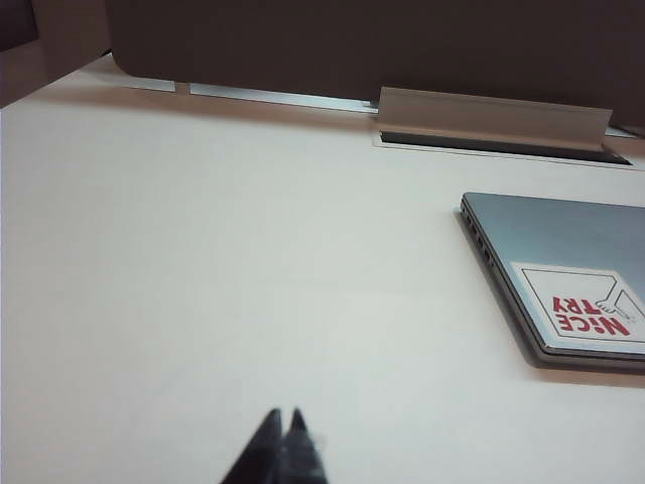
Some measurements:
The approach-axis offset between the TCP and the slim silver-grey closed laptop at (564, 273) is 25.3 cm.
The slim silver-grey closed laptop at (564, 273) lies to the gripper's right.
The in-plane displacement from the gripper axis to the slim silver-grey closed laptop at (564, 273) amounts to 19.7 cm to the right and 12.4 cm down.
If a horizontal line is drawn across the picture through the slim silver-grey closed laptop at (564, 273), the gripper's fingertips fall below it.
